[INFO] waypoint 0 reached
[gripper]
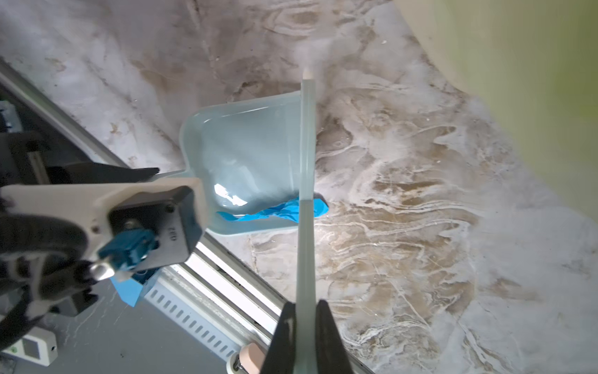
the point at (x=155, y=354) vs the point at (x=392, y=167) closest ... the point at (x=392, y=167)
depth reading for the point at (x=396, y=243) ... 10 inches
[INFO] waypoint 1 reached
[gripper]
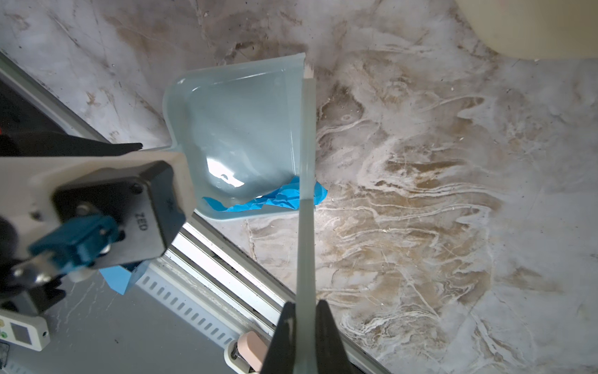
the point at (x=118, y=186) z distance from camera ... 3 inches
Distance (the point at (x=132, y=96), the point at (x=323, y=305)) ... 10 inches
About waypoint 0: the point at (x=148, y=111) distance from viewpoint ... 10 inches
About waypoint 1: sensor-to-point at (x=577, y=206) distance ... 8 inches
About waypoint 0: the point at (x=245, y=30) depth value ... 8 inches
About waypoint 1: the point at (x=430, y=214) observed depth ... 9 inches
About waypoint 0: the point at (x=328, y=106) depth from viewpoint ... 9 inches
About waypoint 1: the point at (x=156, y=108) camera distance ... 9 inches
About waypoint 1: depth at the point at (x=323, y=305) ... 4 inches
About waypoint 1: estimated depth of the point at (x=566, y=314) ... 10 inches
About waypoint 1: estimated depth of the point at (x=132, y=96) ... 9 inches
